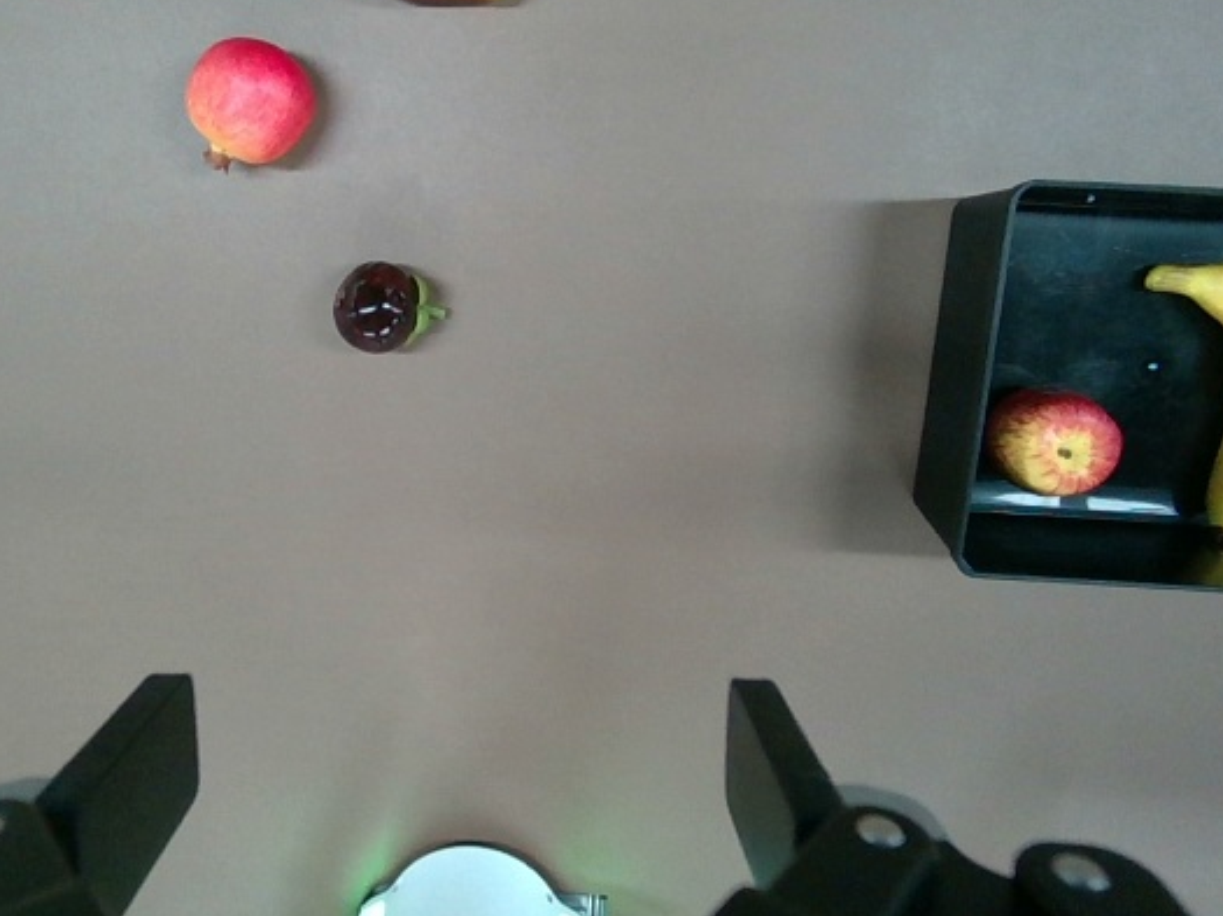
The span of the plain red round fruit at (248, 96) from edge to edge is 8.0 cm.
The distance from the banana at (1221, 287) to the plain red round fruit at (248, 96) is 64.2 cm.
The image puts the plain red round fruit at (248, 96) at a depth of 56.5 cm.
